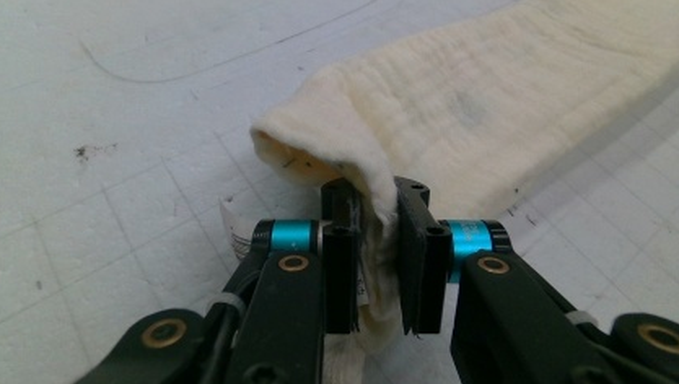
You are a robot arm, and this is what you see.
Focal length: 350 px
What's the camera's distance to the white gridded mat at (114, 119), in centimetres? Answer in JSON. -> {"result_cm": 12.7}
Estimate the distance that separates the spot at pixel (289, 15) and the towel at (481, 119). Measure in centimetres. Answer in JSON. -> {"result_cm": 10.2}
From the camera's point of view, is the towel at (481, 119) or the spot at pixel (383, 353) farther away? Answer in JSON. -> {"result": "towel at (481, 119)"}
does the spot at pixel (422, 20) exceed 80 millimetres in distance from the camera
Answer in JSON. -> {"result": true}
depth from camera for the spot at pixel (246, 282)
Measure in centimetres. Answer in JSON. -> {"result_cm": 6.9}
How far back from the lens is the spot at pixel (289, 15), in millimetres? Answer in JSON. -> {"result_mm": 165}
